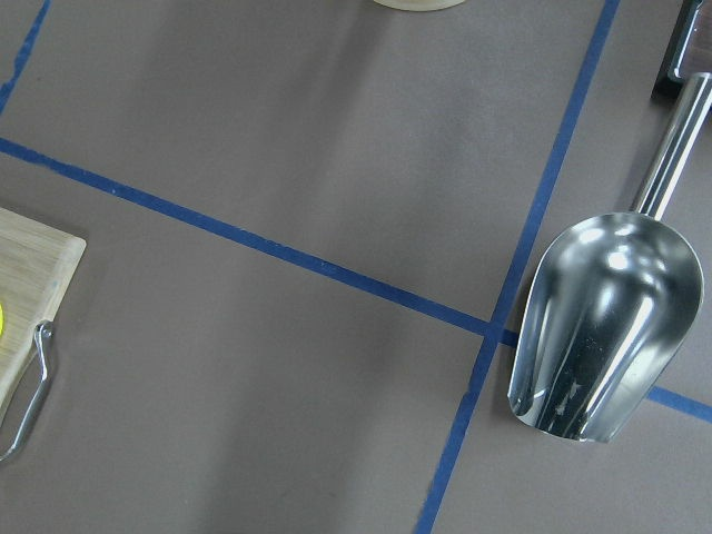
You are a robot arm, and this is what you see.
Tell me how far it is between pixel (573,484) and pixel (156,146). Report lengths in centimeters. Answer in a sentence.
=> The 3D distance between pixel (573,484) and pixel (156,146) comes to 36.7 cm.
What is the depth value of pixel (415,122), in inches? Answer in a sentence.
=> The distance between the lens and pixel (415,122) is 14.4 in.
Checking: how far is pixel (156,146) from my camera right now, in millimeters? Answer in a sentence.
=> Pixel (156,146) appears at a camera distance of 373 mm.
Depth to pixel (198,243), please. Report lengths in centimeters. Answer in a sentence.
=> The range from the camera to pixel (198,243) is 36.2 cm.
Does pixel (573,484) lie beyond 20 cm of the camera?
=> yes
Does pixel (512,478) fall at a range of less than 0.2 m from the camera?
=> no
